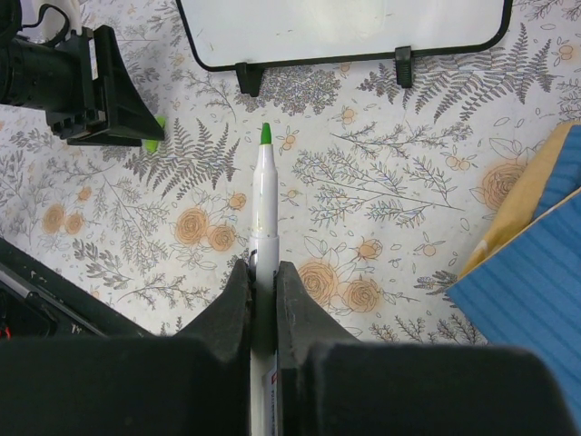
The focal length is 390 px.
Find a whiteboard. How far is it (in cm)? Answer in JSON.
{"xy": [241, 31], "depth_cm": 38.7}
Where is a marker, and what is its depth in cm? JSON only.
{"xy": [265, 242], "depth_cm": 12.5}
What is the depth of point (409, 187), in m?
0.330
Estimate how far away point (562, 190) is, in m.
0.268
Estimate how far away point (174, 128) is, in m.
0.459
